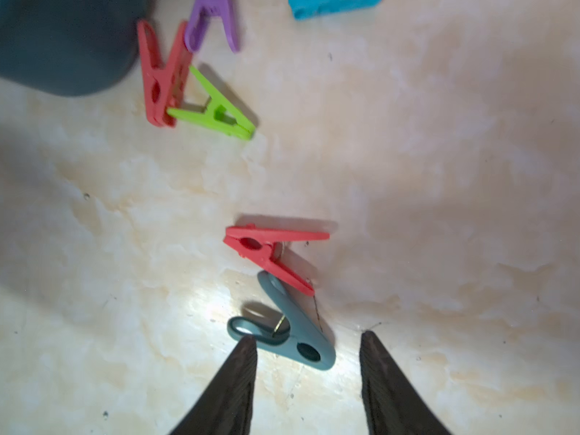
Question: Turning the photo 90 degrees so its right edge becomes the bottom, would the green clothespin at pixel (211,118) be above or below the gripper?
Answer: above

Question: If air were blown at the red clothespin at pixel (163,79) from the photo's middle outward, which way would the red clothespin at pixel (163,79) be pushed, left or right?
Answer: left

